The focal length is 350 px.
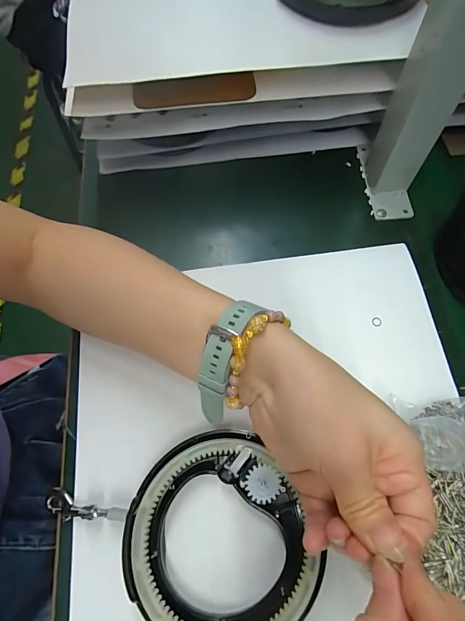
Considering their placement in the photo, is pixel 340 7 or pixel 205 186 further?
pixel 205 186

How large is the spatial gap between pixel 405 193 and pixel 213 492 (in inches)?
12.91

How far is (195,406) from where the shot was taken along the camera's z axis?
0.921 ft

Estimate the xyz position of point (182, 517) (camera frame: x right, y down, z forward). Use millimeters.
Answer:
(-35, 151, 247)

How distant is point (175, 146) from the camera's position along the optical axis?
1.149ft

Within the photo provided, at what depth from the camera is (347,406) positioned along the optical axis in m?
0.153

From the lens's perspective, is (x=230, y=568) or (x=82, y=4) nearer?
(x=230, y=568)

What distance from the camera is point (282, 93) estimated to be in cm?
29.6

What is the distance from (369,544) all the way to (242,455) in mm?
112

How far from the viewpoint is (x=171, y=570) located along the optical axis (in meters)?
0.234

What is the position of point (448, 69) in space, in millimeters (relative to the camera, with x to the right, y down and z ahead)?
(151, -167, 239)

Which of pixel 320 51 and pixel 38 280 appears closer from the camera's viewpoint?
pixel 38 280

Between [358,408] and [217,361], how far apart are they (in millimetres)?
77

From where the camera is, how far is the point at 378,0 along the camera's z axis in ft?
0.906

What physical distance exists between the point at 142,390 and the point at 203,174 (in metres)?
0.247

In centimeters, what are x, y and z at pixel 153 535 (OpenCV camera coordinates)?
(-5.2, 15.2, 23.0)

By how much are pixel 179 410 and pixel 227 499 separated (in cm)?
7.7

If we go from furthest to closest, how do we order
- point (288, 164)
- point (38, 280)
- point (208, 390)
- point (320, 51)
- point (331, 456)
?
1. point (288, 164)
2. point (320, 51)
3. point (38, 280)
4. point (208, 390)
5. point (331, 456)

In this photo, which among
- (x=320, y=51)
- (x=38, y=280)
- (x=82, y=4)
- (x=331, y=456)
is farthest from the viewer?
(x=82, y=4)

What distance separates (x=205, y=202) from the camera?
439mm

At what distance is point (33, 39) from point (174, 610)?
110.3 centimetres

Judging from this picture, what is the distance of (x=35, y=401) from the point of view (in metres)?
0.360

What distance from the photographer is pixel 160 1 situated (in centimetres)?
41.9
